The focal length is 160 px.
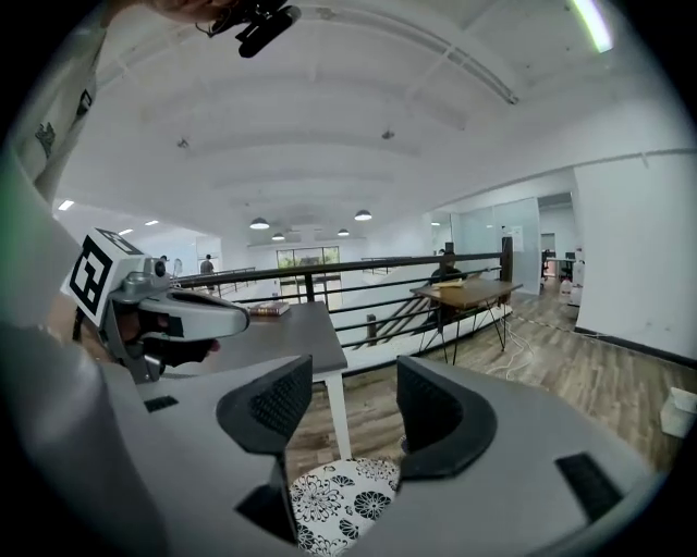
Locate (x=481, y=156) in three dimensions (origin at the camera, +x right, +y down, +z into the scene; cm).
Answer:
(246.0, -226.0, 214.5)

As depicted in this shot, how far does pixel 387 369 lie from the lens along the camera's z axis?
4.797 feet

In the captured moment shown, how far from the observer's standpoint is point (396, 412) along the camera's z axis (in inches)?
37.65

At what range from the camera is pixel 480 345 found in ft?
5.148

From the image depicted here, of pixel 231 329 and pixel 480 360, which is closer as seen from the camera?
pixel 231 329

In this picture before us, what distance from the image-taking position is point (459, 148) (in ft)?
8.391

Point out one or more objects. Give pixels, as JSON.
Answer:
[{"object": "cushion", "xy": [337, 503]}]

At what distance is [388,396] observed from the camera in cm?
112.2

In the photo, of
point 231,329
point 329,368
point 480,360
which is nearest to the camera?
point 231,329

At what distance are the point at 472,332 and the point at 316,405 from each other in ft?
6.666

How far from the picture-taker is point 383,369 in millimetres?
1465

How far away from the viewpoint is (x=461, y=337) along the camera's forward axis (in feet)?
5.808

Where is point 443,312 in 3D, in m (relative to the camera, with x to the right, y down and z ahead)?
(1.120, 0.432, 1.786)

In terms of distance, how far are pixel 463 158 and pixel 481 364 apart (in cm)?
372.0

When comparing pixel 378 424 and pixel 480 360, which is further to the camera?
pixel 480 360

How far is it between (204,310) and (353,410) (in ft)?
4.319

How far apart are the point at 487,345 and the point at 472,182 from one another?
9.797ft

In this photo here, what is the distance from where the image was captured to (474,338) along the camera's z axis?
1733 millimetres
